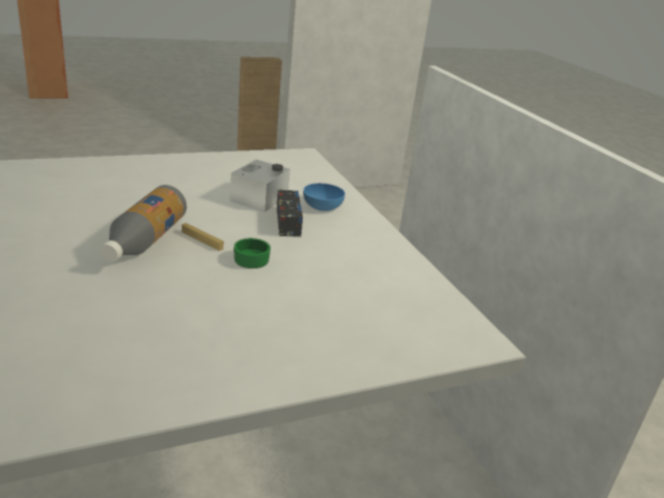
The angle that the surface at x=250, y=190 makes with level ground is 90°.
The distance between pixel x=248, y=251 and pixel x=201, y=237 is 8.7 cm.
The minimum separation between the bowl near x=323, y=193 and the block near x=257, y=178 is 3.6 cm.
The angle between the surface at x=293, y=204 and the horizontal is 0°.
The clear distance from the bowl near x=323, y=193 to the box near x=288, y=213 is 1.5 cm.
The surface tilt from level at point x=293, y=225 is 90°.
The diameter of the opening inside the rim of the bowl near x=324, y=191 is 7.9 cm.
